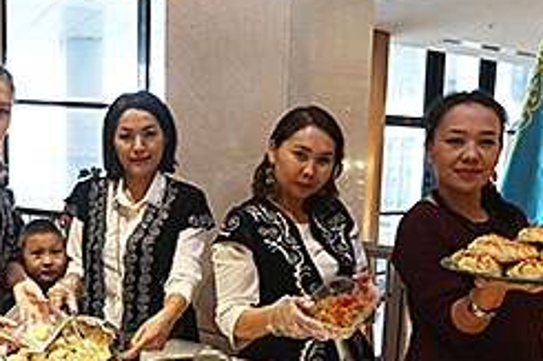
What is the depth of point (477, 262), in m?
1.331
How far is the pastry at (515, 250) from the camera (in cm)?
133.0
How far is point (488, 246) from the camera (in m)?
1.376
